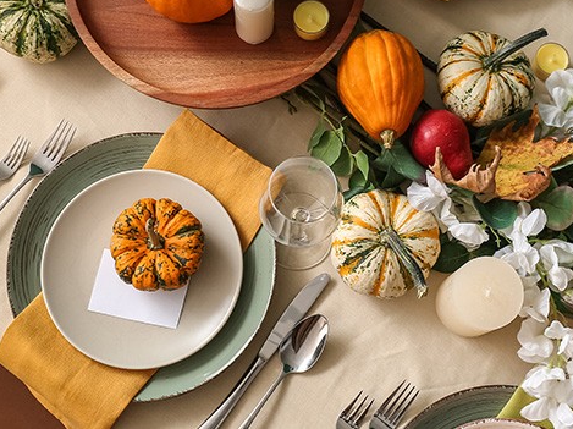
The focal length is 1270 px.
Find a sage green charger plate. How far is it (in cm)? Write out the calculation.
Position in the image: (89, 175)
Endpoints: (38, 185), (248, 344)
Size in the image = √((248 - 38)² + (344 - 185)²) = 263 px
Physical size ≈ 28.8 cm
Distance from the camera = focal length × physical size / size in the image = 1270 × 28.8 / 263 = 139.1 cm
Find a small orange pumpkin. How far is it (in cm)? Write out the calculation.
Position in the image: (381, 83)
Endpoints: (376, 31), (387, 147)
Size in the image = √((387 - 376)² + (147 - 31)²) = 117 px
Physical size ≈ 13.0 cm
Distance from the camera = focal length × physical size / size in the image = 1270 × 13.0 / 117 = 141.1 cm
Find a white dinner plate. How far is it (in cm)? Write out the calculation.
Position in the image: (95, 237)
Endpoints: (42, 279), (242, 267)
Size in the image = √((242 - 42)² + (279 - 267)²) = 200 px
Physical size ≈ 21.7 cm
Distance from the camera = focal length × physical size / size in the image = 1270 × 21.7 / 200 = 137.8 cm
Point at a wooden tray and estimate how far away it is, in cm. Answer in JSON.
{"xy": [216, 42], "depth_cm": 144.3}
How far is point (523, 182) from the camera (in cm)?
139.5
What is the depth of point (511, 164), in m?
1.426
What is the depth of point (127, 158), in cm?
143.3
